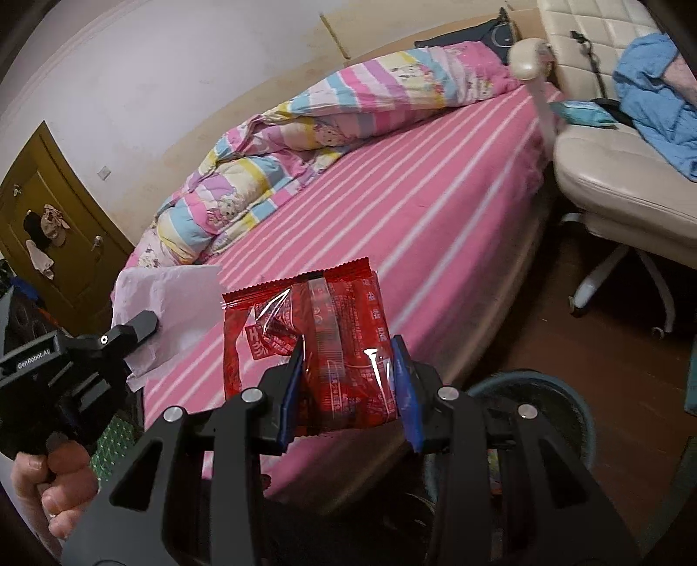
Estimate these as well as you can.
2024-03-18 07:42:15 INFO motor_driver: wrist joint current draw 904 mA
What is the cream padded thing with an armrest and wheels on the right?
An office chair

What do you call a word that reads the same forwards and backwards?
A palindrome

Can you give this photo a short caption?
Gripper holding a shiny packet in a bedroom

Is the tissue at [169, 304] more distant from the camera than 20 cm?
Nope.

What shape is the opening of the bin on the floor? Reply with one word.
Round

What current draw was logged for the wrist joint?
904 mA

